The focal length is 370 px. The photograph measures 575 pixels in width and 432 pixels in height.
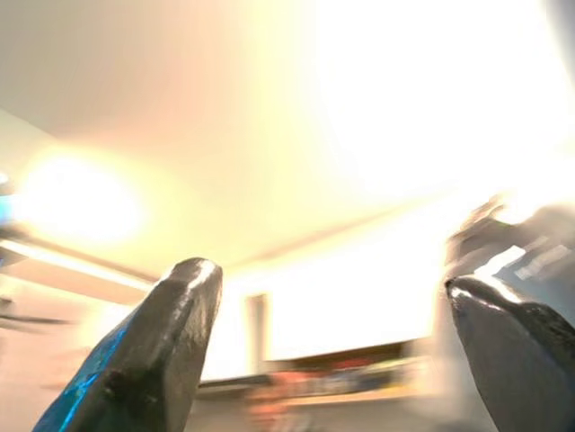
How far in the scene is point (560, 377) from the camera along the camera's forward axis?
0.066 meters

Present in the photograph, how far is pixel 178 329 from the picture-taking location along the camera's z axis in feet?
0.217

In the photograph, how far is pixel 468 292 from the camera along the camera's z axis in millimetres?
93

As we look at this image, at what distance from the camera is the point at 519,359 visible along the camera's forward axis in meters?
0.074

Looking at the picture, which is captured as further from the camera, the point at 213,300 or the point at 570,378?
the point at 213,300

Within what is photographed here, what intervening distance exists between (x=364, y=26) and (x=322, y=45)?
0.337 feet

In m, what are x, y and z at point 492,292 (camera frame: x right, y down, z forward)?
(0.049, 0.019, 0.085)

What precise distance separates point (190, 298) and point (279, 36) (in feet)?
2.914

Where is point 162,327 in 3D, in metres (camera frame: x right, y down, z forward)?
(-0.022, 0.020, 0.065)

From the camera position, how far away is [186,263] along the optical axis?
0.087 m

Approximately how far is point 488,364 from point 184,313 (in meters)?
0.071

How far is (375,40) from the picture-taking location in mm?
859

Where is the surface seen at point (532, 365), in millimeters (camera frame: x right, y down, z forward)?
(48, 30, 71)

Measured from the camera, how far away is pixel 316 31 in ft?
2.767

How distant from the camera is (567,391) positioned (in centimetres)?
6.5

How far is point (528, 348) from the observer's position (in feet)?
0.234

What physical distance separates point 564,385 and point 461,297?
33mm
